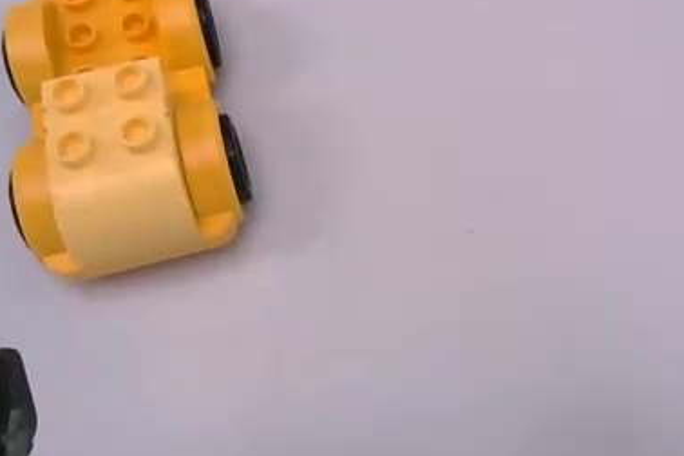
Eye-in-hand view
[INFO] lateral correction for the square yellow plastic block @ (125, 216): left
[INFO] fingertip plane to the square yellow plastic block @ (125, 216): 80 mm
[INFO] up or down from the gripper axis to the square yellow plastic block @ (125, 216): down
